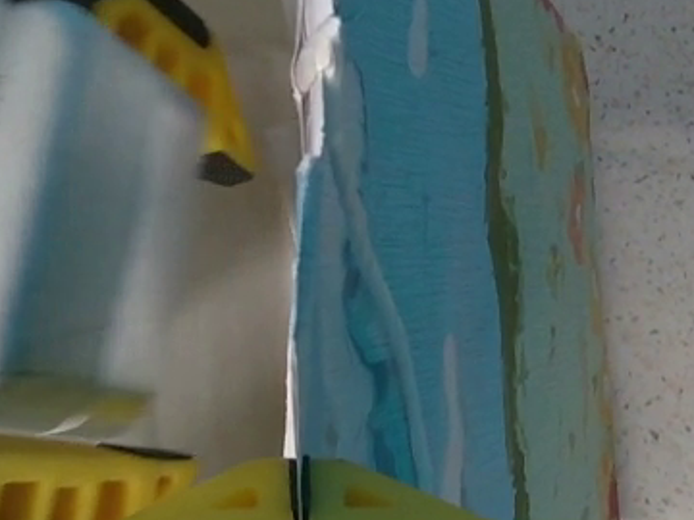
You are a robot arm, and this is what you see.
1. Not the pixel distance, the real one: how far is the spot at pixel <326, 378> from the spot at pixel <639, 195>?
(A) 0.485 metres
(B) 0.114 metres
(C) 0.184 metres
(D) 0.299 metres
(D) 0.299 metres
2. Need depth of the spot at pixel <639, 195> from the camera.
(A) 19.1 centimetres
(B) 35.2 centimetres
(B) 35.2 centimetres
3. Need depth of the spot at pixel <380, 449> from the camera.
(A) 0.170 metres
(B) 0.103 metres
(B) 0.103 metres
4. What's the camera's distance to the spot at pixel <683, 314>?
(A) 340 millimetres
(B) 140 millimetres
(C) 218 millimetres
(A) 340 millimetres
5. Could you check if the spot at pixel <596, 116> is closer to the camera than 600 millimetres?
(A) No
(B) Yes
(B) Yes
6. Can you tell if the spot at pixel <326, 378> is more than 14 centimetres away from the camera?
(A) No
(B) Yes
(A) No
